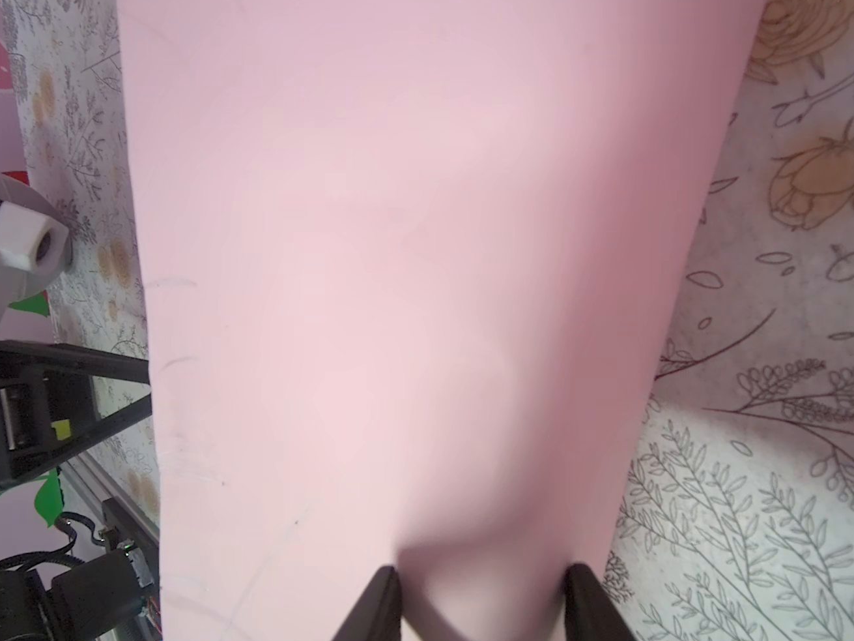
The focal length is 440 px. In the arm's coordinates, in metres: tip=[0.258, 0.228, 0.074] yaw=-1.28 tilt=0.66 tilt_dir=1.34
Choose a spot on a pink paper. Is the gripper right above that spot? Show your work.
Pink paper: at (424, 144)
Where the gripper would land: (480, 592)
Error right in the image ≈ -0.005 m
Error up in the image ≈ 0.085 m
Image right, in the arm's axes = (cos(yaw), sin(yaw)) = (cos(-1.28), sin(-1.28)) = (0.287, -0.958)
Image up, in the arm's axes = (-sin(yaw), cos(yaw)) = (0.958, 0.287)
Move = error right * image right + error up * image up = -0.005 * (0.287, -0.958) + 0.085 * (0.958, 0.287) = (0.080, 0.029) m
New position = tip + move = (0.258, 0.228) + (0.080, 0.029) = (0.338, 0.257) m
Length of the move = sqrt(0.080^2 + 0.029^2) = 0.085 m
Lined up (within 0.02 m)? 0.085 >= 0.02, so no
